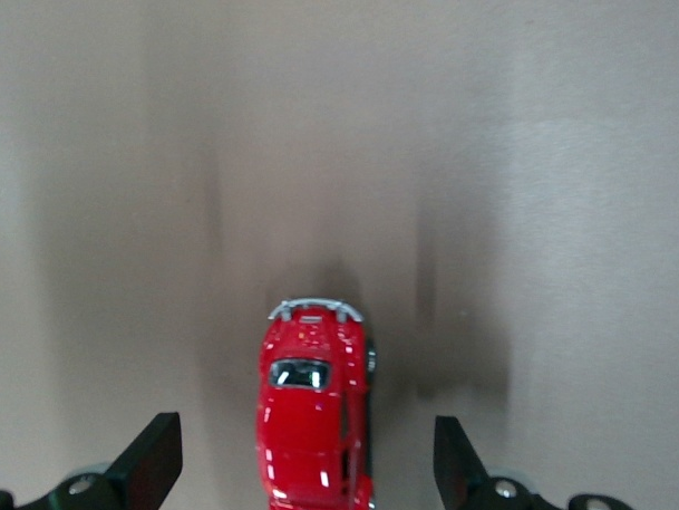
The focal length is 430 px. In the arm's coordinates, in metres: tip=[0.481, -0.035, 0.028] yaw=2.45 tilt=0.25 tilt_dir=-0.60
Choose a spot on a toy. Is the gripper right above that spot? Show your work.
Toy: at (319, 357)
Where the gripper would land: (312, 426)
Error right in the picture ~ 0.003 m
Error up in the picture ~ 0.029 m
Picture right, in the arm's axes = (cos(yaw), sin(yaw)) = (cos(2.45), sin(2.45)) = (-0.770, 0.638)
Picture up, in the arm's axes = (-sin(yaw), cos(yaw)) = (-0.638, -0.770)
Move = error right * picture right + error up * picture up = 0.003 * (-0.770, 0.638) + 0.029 * (-0.638, -0.770) = (-0.021, -0.020) m
Goal = tip + move = (0.481, -0.035) + (-0.021, -0.020) = (0.460, -0.055) m
Length of the move = sqrt((-0.021)**2 + (-0.020)**2) = 0.029 m
Lined up (within 0.02 m)? 0.029 >= 0.02, so no
